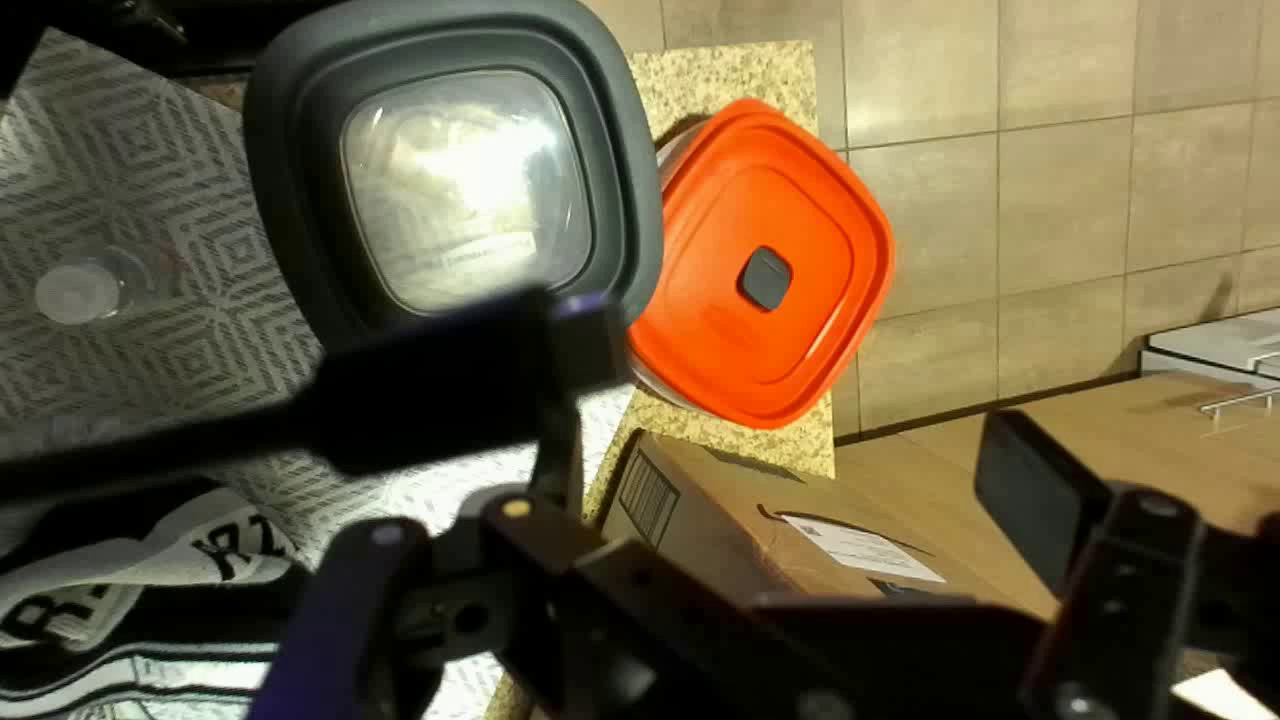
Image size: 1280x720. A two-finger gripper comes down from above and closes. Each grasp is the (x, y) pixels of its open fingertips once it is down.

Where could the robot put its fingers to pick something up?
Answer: [[80, 234], [130, 335]]

